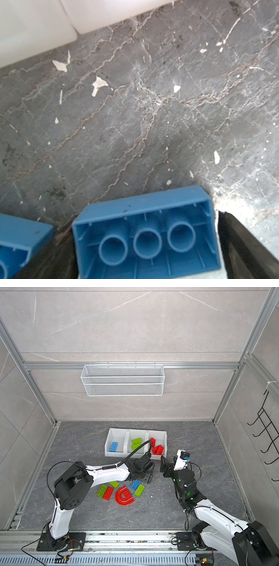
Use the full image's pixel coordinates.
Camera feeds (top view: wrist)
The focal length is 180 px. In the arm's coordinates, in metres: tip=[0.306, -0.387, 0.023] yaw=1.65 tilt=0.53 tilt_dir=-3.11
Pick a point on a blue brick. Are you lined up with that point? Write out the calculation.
Blue brick: pixel (147, 250)
Where the gripper would land: (152, 229)
Gap right in the image ≈ -0.002 m
Gap up in the image ≈ -0.003 m
Image right, in the arm's axes = (cos(yaw), sin(yaw)) = (cos(1.65), sin(1.65)) = (-0.079, 0.997)
Image up, in the arm's axes = (-sin(yaw), cos(yaw)) = (-0.997, -0.079)
Move = gap right * image right + gap up * image up = -0.002 * (-0.079, 0.997) + (-0.003) * (-0.997, -0.079) = (0.003, -0.002) m
New position = tip + move = (0.306, -0.387) + (0.003, -0.002) = (0.309, -0.389) m
Distance to move = sqrt(0.003^2 + (-0.002)^2) = 0.004 m
Lined up (within 0.02 m)? 0.004 < 0.02, so yes
